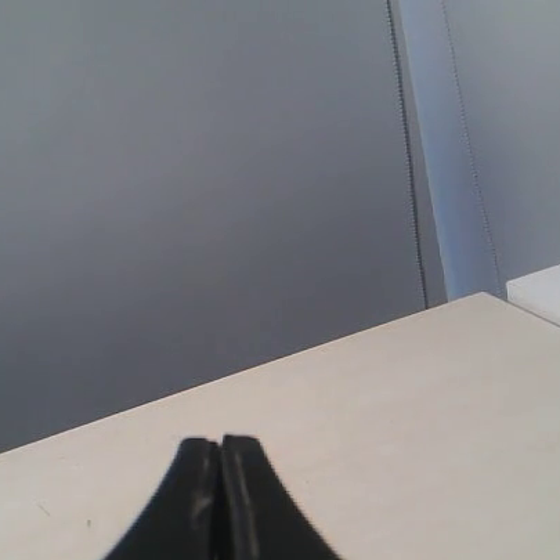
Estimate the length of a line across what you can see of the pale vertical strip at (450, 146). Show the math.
True span ≈ 5.9 cm
Endpoints: (424, 151), (468, 143)
Span in pixels = √((468 - 424)² + (151 - 143)²) = 45 px
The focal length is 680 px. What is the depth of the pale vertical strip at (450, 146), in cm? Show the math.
Depth = focal length · true span / span in pixels = 680 · 5.9 / 45 = 89.2 cm
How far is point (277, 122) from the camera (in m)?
0.90
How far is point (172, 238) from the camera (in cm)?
90.2
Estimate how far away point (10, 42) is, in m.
0.79
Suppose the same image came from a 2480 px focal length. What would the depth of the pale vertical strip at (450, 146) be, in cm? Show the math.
Depth = focal length · true span / span in pixels = 2480 · 5.9 / 45 = 325.2 cm
